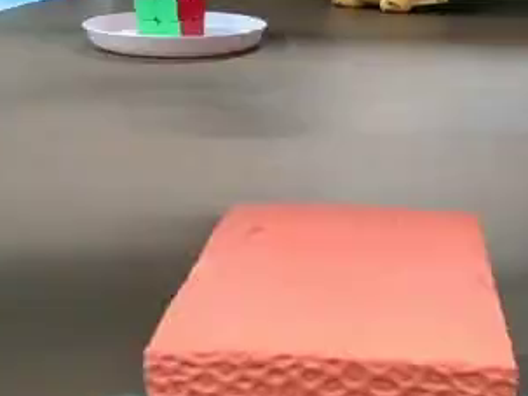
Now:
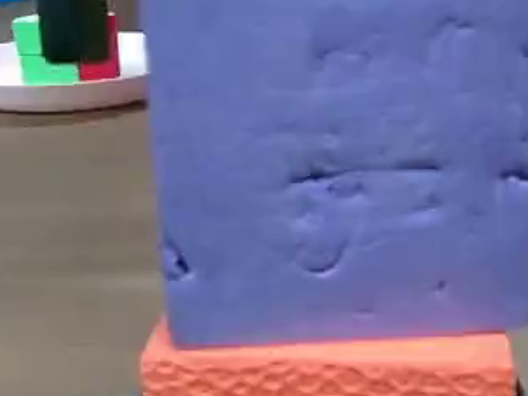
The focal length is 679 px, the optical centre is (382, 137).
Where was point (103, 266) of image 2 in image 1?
[247, 119]
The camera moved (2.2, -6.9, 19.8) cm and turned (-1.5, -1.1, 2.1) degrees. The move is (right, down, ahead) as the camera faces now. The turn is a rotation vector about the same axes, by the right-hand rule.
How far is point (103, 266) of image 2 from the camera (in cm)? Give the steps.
Match in image 1: (247, 119)
Lens distortion: small
Without the rotation = (247, 119) rotated by (1.5, 1.1, -2.1) degrees = (259, 106)
Shift in y = 106 − 266 = -160 px
Pixels from centre = 106 − 137 = -31 px
Depth = (focal length × move down − pixels from centre × move ahead) / shift = (679 × (-6.9) − (-31) × 19.8) / (-160) = (-4685.1 − (-613.8)) / (-160) = -4071.3 / (-160) = 25.4 cm
